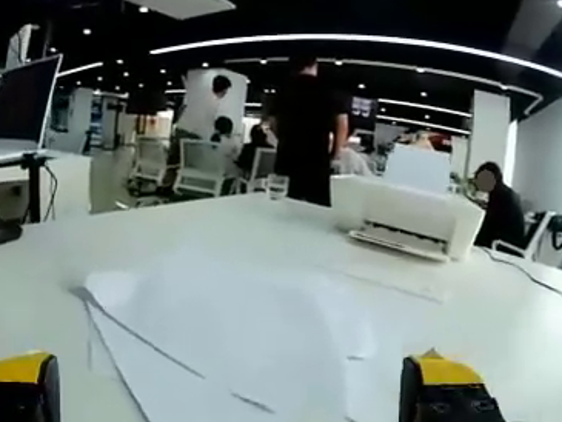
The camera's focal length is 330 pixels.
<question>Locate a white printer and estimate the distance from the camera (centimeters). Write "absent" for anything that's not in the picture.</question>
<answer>(413, 219), 80 cm</answer>
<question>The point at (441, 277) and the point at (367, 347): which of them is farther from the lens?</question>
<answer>the point at (441, 277)</answer>
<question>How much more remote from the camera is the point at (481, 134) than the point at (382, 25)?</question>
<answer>~111 cm</answer>
